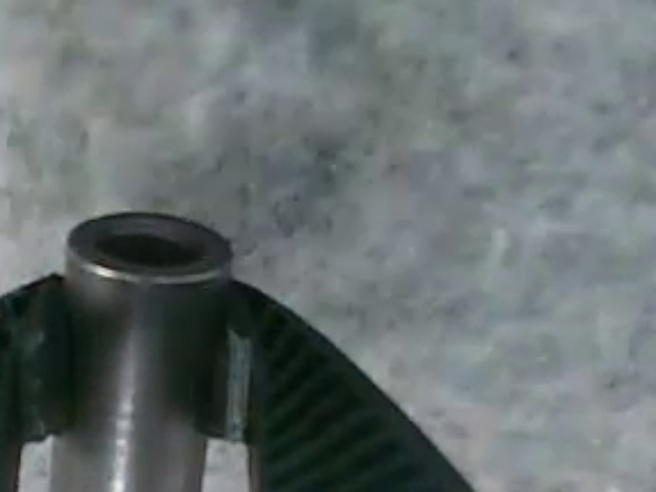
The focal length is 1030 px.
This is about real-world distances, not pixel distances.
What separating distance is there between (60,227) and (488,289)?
0.058 meters

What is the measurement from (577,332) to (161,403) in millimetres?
61

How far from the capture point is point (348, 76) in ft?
0.409

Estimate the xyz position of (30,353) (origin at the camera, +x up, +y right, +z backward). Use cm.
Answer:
(-1.2, -3.3, -11.2)

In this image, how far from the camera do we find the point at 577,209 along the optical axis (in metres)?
0.137

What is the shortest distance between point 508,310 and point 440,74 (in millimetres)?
36

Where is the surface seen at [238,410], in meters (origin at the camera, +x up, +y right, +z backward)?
(-0.018, -0.010, -0.117)

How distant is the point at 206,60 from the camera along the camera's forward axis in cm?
12.2

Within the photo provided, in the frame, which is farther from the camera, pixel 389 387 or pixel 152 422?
pixel 389 387

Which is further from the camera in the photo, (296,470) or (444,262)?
(444,262)

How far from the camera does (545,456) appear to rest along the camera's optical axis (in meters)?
0.158

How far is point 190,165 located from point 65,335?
27 millimetres

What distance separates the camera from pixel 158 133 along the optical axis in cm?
12.7

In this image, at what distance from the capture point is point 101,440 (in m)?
0.118

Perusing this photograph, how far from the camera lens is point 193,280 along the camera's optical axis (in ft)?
0.369

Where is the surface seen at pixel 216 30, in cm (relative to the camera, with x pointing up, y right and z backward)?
(2.5, -1.3, -12.0)

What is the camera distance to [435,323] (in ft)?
0.475

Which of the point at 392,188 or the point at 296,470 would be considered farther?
the point at 392,188

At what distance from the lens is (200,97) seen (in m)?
0.125

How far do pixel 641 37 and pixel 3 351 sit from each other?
0.269ft

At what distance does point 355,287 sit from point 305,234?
11 millimetres
